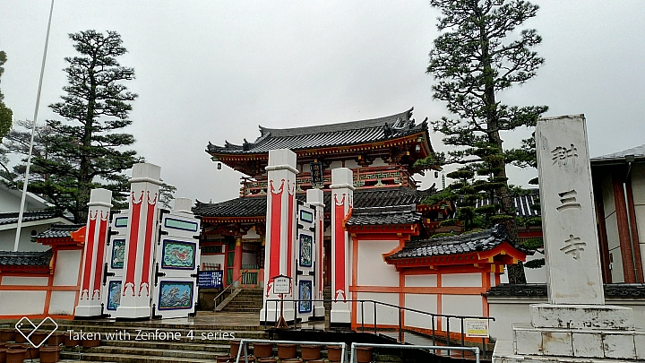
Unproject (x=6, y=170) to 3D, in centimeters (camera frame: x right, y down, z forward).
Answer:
(-1803, -61, 2480)

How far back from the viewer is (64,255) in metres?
12.7

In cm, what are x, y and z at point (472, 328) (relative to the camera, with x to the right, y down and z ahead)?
(263, 258, 762)

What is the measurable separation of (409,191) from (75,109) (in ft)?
49.2

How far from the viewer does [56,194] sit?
18.1 meters

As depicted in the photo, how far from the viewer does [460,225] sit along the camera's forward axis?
16328mm

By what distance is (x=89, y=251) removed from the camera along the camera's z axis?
12.2 metres

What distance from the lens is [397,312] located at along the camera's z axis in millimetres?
10117

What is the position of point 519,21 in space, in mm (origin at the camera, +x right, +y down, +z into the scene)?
(6127, -4997, 13531)

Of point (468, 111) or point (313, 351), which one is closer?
point (313, 351)

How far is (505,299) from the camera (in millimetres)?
7719

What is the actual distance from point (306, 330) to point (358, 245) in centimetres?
257

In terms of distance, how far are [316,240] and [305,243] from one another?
99 cm

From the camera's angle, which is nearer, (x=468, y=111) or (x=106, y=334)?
(x=106, y=334)

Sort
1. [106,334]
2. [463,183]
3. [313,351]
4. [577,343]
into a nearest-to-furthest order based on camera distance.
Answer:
[577,343] → [313,351] → [106,334] → [463,183]

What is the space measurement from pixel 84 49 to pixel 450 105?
1635cm

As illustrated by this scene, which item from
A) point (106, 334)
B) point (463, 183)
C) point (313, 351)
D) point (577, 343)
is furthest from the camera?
point (463, 183)

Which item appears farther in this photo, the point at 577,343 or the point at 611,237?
the point at 611,237

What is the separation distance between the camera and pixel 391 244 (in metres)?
10.5

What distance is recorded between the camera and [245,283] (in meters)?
17.9

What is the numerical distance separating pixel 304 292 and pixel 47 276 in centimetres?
766

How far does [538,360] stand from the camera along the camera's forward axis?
4.36m

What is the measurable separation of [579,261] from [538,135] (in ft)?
5.06
